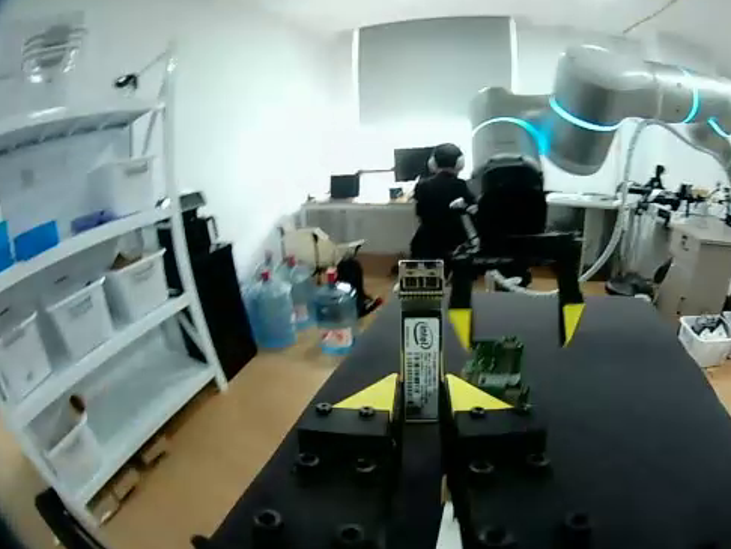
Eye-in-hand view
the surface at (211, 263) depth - 1.562 m
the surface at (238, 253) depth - 2.290 m
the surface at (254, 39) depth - 1.934 m
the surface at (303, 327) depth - 2.155 m
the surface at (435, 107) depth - 2.749 m
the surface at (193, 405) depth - 1.437 m
